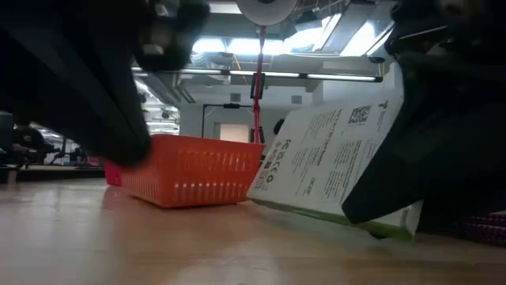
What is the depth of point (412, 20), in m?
0.148
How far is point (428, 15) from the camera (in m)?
0.139
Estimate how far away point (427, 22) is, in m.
0.138
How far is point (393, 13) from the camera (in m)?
0.158
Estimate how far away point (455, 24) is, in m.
0.092
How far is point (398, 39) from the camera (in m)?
0.158
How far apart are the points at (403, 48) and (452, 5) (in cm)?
8.1
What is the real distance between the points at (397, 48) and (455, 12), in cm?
8.1
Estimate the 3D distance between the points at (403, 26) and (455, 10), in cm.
7.3
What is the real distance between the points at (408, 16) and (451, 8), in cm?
6.8
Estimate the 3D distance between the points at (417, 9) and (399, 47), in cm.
2.5
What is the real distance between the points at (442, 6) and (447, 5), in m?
0.003
